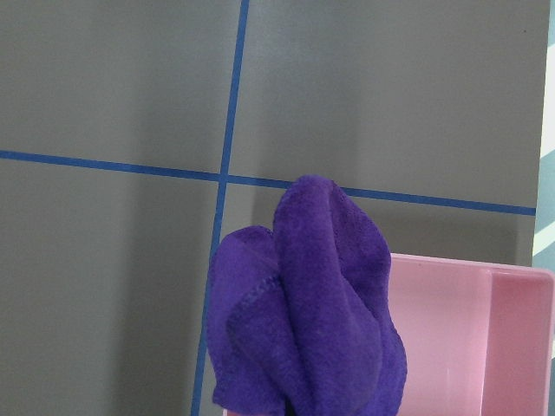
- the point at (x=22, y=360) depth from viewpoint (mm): 489
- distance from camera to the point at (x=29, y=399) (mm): 487
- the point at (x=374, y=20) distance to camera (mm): 522
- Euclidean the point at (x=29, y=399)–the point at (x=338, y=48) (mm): 583
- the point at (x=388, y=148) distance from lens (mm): 514
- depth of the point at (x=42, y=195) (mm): 500
